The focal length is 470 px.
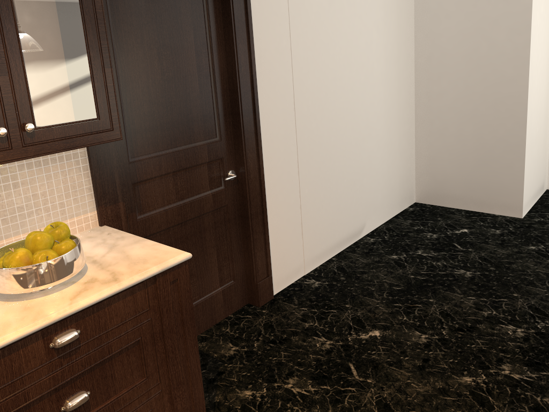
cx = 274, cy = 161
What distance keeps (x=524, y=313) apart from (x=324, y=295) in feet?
4.03

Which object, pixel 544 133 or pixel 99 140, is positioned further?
pixel 544 133

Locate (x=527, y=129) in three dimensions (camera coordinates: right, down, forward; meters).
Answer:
(2.24, -0.29, 4.20)

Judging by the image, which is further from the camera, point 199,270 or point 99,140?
point 199,270

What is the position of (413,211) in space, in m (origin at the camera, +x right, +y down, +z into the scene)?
(1.40, 0.51, 4.75)

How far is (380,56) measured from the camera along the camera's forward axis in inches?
164

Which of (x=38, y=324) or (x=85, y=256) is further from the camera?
(x=85, y=256)

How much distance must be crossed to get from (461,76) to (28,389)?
419 cm

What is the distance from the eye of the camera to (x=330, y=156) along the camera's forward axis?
369 centimetres

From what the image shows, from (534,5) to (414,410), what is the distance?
3450mm

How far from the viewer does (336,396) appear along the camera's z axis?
229 centimetres

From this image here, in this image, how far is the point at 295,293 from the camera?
10.9 ft

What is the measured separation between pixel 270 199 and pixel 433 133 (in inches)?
90.9

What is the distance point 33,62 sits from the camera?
165 centimetres

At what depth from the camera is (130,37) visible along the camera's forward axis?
7.77 feet

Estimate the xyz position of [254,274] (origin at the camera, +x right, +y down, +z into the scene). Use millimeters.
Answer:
(-132, 745, 3117)

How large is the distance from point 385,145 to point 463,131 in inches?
31.8

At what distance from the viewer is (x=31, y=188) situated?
6.47 feet

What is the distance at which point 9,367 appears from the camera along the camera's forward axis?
1379 mm

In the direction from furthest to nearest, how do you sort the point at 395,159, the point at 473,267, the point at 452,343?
the point at 395,159 → the point at 473,267 → the point at 452,343

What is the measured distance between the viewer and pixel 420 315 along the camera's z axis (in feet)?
9.60

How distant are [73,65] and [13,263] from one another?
732 mm

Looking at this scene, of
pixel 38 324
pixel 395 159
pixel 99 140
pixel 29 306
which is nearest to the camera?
pixel 38 324
